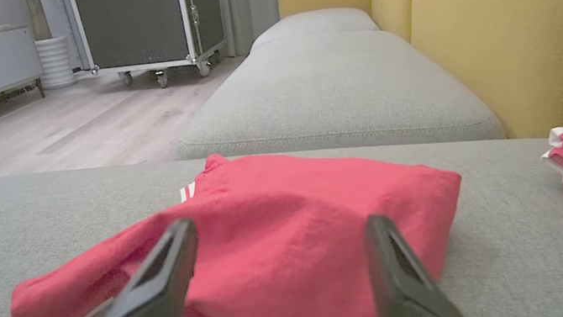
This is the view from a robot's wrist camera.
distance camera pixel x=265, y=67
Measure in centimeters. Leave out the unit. 102.6
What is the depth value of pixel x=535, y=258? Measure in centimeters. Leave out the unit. 25.8
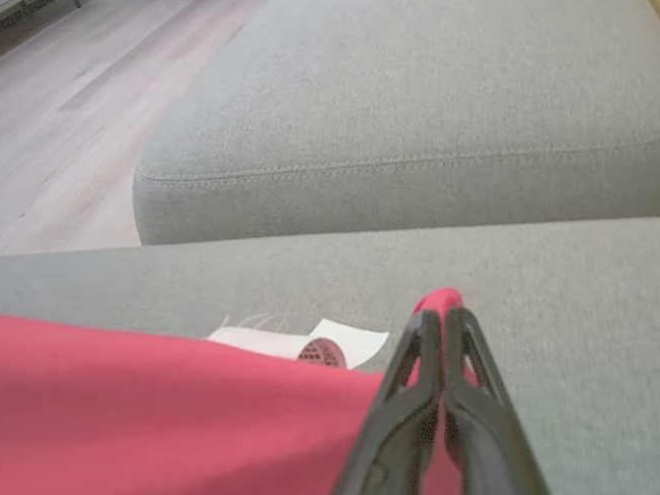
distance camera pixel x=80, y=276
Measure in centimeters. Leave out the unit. 34.2
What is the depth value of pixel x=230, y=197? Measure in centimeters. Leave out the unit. 46.5
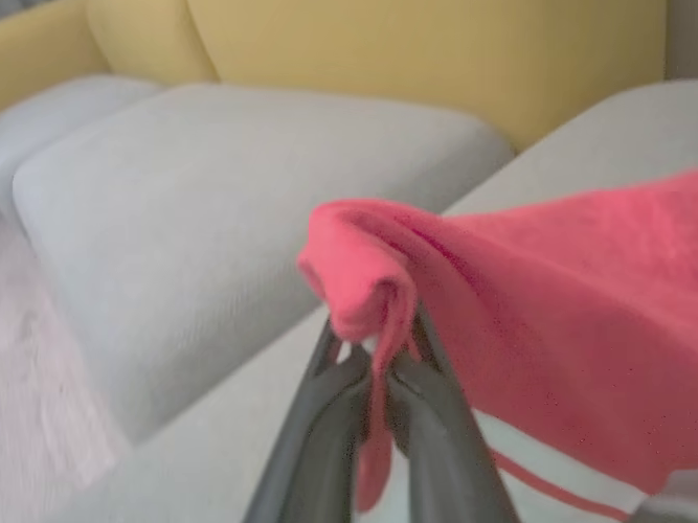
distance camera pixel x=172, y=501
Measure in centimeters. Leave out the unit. 27.4
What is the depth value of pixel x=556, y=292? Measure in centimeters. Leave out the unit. 11.1
